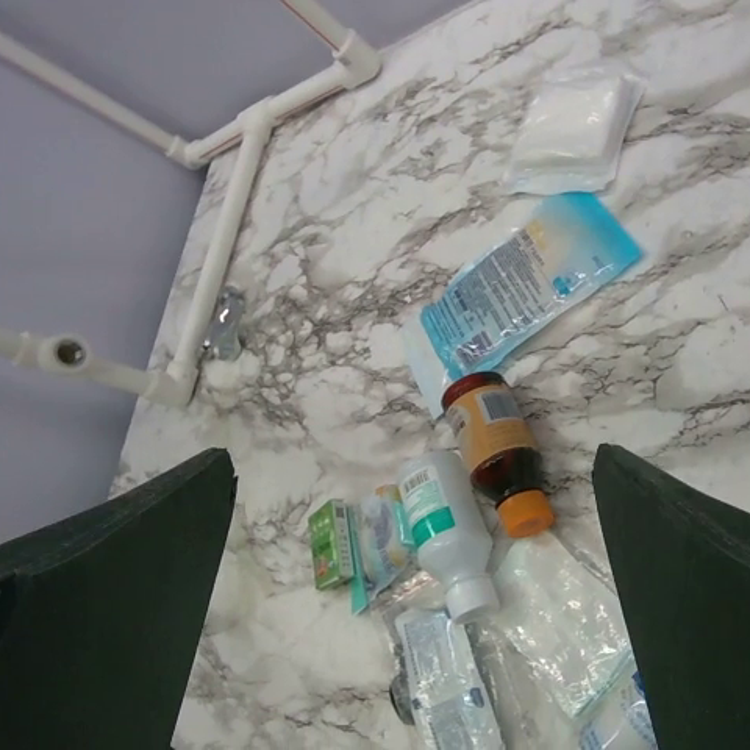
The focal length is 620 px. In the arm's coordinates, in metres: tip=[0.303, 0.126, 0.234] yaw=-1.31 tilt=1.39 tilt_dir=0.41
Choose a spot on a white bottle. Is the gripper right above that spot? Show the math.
White bottle: pixel (452, 538)
Going straight down, the gripper lands at: (705, 568)
Gap right in the image ~ -0.126 m
Gap up in the image ~ 0.026 m
Image right, in the arm's axes = (cos(yaw), sin(yaw)) = (cos(-1.31), sin(-1.31)) = (0.258, -0.966)
Image up, in the arm's axes = (-sin(yaw), cos(yaw)) = (0.966, 0.258)
Move = gap right * image right + gap up * image up = -0.126 * (0.258, -0.966) + 0.026 * (0.966, 0.258) = (-0.007, 0.128) m
Target = tip + move = (0.303, 0.126) + (-0.007, 0.128) = (0.296, 0.254) m
Length of the move = sqrt((-0.007)**2 + 0.128**2) = 0.128 m
Lined up (within 0.02 m)? 0.128 >= 0.02, so no
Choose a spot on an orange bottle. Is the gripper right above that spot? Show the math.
Orange bottle: pixel (500, 453)
Going straight down, the gripper lands at: (705, 568)
Gap right in the image ~ -0.088 m
Gap up in the image ~ 0.068 m
Image right, in the arm's axes = (cos(yaw), sin(yaw)) = (cos(-1.31), sin(-1.31)) = (0.258, -0.966)
Image up, in the arm's axes = (-sin(yaw), cos(yaw)) = (0.966, 0.258)
Move = gap right * image right + gap up * image up = -0.088 * (0.258, -0.966) + 0.068 * (0.966, 0.258) = (0.043, 0.103) m
Target = tip + move = (0.303, 0.126) + (0.043, 0.103) = (0.346, 0.229) m
Length of the move = sqrt(0.043**2 + 0.103**2) = 0.112 m
Lined up (within 0.02 m)? 0.112 >= 0.02, so no
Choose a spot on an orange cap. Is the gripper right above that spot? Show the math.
Orange cap: pixel (524, 511)
Going straight down, the gripper lands at: (705, 568)
Gap right in the image ~ -0.081 m
Gap up in the image ~ 0.035 m
Image right, in the arm's axes = (cos(yaw), sin(yaw)) = (cos(-1.31), sin(-1.31)) = (0.258, -0.966)
Image up, in the arm's axes = (-sin(yaw), cos(yaw)) = (0.966, 0.258)
Move = gap right * image right + gap up * image up = -0.081 * (0.258, -0.966) + 0.035 * (0.966, 0.258) = (0.013, 0.087) m
Target = tip + move = (0.303, 0.126) + (0.013, 0.087) = (0.316, 0.213) m
Length of the move = sqrt(0.013**2 + 0.087**2) = 0.088 m
Lined up (within 0.02 m)? 0.088 >= 0.02, so no
